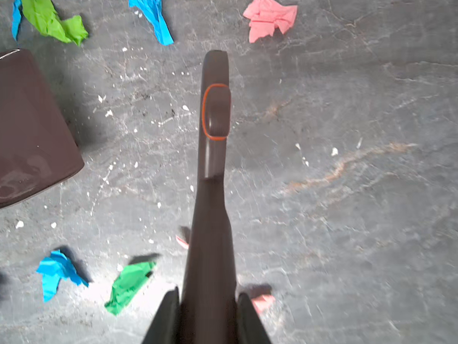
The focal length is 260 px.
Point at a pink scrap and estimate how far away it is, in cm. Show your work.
Location: (269, 16)
Endpoints: (250, 21), (297, 7)
Span in the image = √((297 - 250)² + (21 - 7)²) = 49 px
True span ≈ 6.5 cm
Distance = focal length × true span / span in the image = 260 × 6.5 / 49 = 34.5 cm
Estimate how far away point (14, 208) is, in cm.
37.3
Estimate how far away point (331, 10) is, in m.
0.348
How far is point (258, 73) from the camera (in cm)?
35.2
